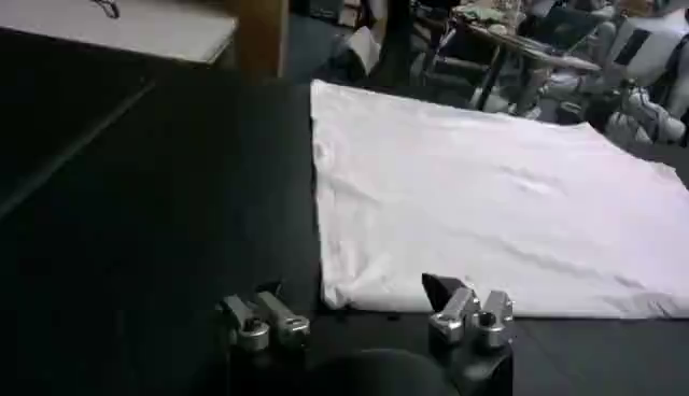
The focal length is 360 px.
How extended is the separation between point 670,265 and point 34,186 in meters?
0.584

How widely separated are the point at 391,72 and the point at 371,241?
1709mm

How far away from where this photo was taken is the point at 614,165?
1.722 feet

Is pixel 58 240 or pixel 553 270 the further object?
pixel 553 270

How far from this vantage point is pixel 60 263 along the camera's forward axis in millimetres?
235

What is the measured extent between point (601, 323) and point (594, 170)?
0.995ft

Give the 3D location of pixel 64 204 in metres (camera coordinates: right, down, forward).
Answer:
(-0.217, 0.005, 0.275)

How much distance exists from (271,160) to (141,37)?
0.475 meters

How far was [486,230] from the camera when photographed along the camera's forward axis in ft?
1.135

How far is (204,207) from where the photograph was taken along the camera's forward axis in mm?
302

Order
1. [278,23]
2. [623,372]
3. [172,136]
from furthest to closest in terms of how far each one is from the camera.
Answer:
[278,23], [172,136], [623,372]

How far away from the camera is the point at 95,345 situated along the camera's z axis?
19.8 centimetres

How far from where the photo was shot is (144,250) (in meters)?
0.256

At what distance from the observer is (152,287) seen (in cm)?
23.2

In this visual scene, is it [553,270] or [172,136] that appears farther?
[172,136]

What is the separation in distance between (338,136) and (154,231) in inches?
9.68

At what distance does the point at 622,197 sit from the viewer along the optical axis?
1.476 feet

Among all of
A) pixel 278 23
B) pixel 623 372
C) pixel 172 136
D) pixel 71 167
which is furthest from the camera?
pixel 278 23

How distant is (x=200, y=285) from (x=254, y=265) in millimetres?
40

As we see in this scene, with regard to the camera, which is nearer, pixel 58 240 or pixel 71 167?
pixel 58 240

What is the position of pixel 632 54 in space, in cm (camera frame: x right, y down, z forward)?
(145.9, -72.3, 177.4)

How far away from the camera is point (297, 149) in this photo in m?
0.407

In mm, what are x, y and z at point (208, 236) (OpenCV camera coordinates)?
(-104, 30, 277)
